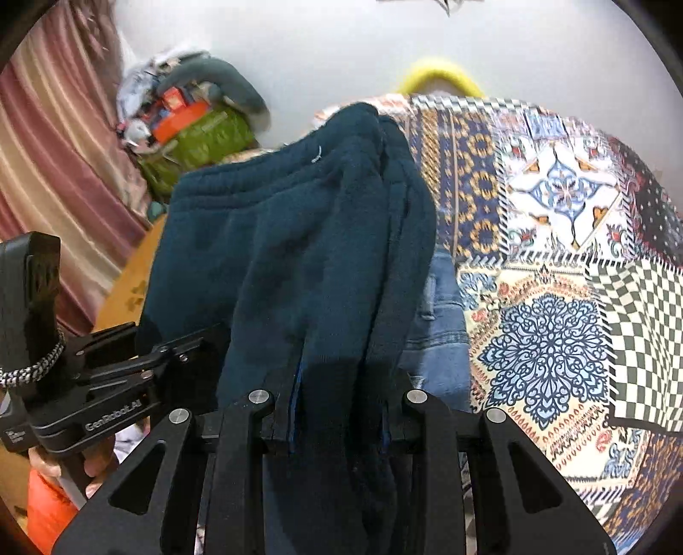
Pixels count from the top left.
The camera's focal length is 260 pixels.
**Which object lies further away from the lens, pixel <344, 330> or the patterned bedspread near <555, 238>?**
patterned bedspread near <555, 238>

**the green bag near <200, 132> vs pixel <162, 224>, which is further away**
green bag near <200, 132>

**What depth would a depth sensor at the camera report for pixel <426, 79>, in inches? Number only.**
30.5

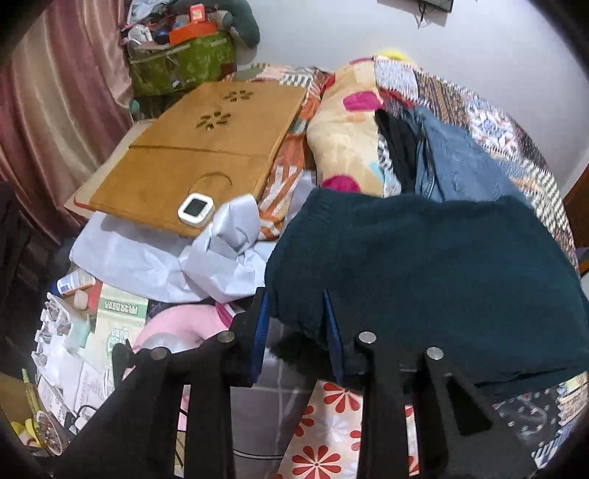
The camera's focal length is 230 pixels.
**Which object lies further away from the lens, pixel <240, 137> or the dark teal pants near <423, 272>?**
pixel <240, 137>

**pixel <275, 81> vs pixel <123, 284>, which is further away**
pixel <275, 81>

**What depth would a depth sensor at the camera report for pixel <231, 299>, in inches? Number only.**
9.9

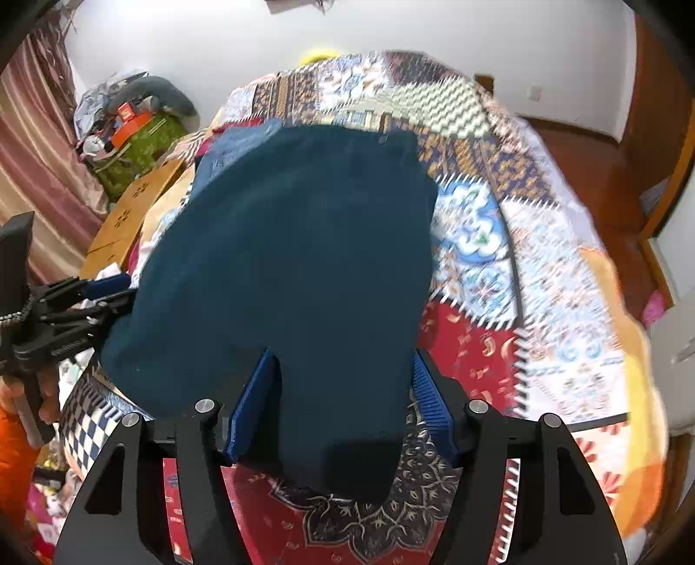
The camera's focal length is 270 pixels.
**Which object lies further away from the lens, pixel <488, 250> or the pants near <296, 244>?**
pixel <488, 250>

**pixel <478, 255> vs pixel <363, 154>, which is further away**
pixel <478, 255>

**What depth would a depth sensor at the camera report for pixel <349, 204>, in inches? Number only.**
6.9

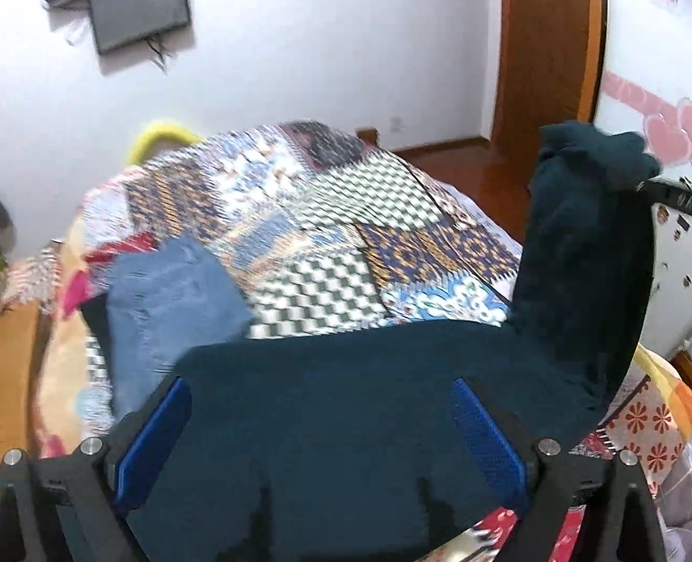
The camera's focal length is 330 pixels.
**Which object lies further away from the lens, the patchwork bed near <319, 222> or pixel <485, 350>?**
patchwork bed near <319, 222>

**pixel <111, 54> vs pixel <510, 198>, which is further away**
pixel <510, 198>

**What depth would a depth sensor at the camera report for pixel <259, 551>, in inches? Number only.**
6.3

